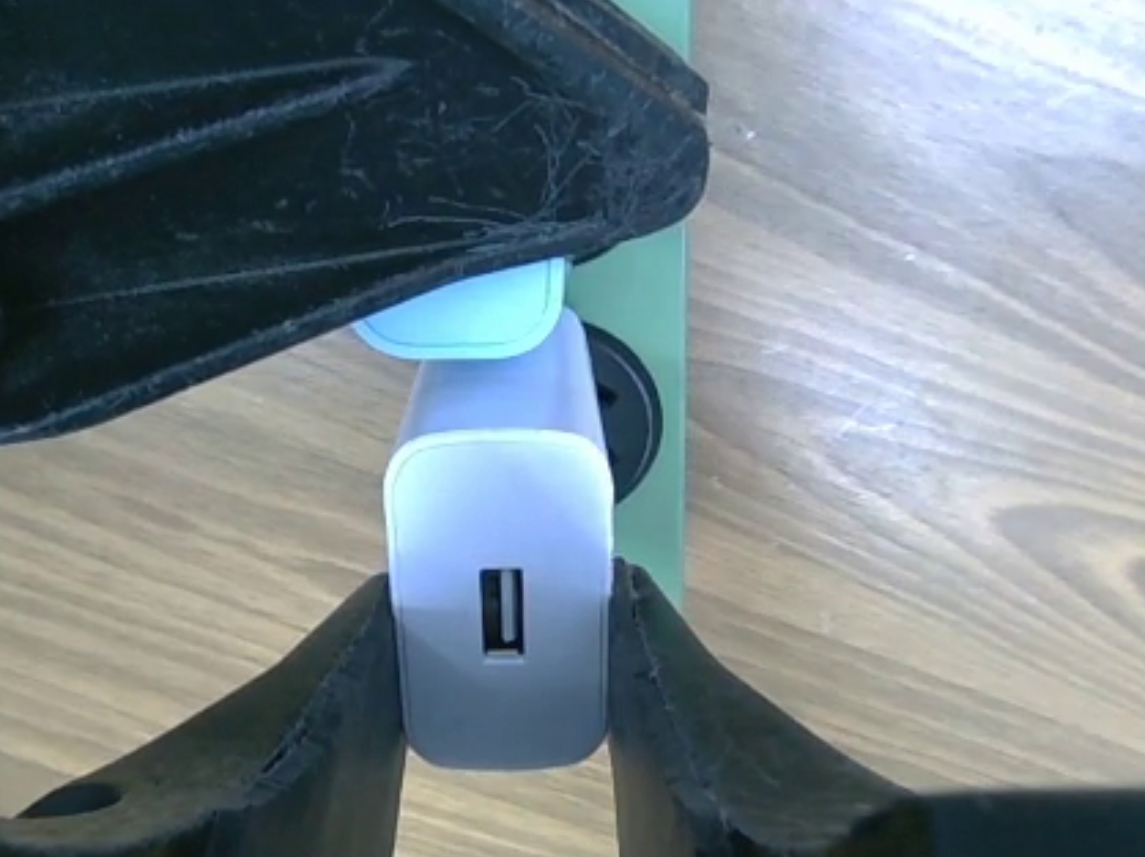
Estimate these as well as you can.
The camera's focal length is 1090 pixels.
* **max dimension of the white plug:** 0.05 metres
